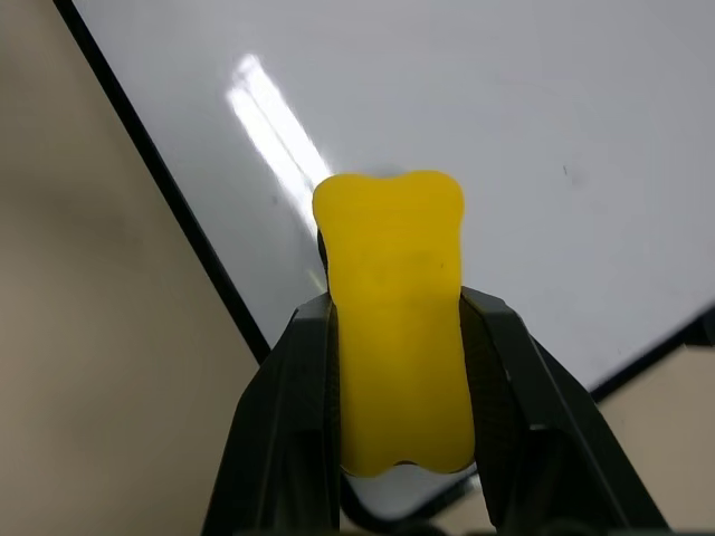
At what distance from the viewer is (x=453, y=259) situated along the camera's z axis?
9.6 cm

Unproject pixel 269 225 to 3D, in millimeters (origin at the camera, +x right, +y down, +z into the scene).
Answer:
(-22, -11, 116)

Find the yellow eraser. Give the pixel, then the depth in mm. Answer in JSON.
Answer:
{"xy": [393, 324], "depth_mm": 91}

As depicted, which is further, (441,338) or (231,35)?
(231,35)

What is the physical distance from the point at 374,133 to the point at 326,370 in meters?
0.08

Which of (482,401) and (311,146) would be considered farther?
(311,146)

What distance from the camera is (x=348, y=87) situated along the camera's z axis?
0.427 ft

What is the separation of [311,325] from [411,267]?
27 millimetres

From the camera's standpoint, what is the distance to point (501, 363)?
2.74 inches

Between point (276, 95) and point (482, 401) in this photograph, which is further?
point (276, 95)

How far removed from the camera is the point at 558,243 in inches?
4.81

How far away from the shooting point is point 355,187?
101mm

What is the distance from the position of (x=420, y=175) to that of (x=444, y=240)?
1.7cm

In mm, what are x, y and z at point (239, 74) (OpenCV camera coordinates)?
(-32, -56, 126)

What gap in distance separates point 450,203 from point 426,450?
5.3cm

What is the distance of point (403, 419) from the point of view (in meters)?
0.09

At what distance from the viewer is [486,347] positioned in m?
0.08

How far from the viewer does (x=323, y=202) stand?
100 millimetres
